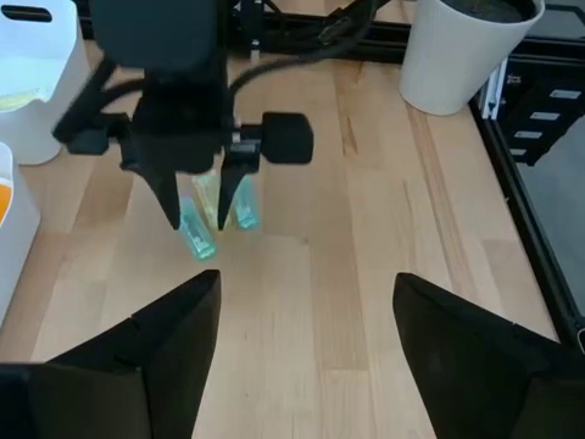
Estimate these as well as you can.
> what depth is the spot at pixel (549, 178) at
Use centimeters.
174.6
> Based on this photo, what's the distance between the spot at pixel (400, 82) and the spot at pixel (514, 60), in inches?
7.6
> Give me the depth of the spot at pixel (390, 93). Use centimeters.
55.5
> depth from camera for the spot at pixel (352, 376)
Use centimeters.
33.7
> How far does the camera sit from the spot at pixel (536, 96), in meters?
0.644
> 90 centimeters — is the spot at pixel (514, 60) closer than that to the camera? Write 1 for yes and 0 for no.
1
